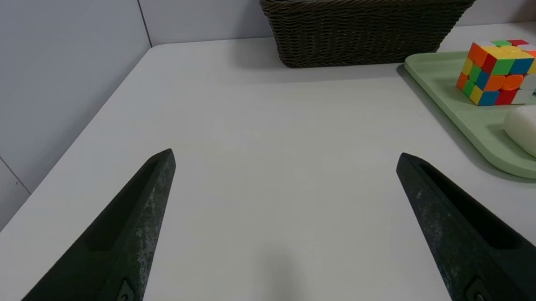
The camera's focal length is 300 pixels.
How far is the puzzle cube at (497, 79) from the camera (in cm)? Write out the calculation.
Real size ≈ 8.3 cm
Endpoints: (484, 105), (519, 39)
Size in the image = sqrt((519 - 484)^2 + (105 - 39)^2) = 75 px
Depth = focal length * real size / size in the image = 300 * 8.3 / 75 = 33.2 cm
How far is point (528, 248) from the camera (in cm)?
7.4
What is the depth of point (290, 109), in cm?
37.0
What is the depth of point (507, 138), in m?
0.294
